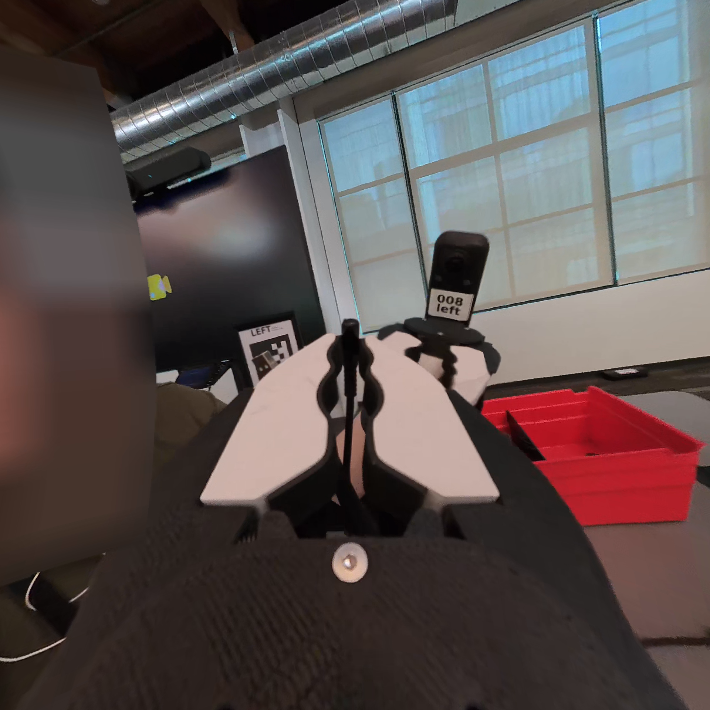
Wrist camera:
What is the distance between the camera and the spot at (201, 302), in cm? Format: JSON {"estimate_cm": 165.7}
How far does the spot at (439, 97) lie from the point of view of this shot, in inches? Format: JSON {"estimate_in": 101.2}
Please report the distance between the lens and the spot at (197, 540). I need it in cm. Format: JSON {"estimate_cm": 5.7}
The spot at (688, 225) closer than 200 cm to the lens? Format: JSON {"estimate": false}
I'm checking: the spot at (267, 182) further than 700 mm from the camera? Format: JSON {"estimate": true}
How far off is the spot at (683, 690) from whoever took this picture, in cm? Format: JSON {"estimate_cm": 22.2}
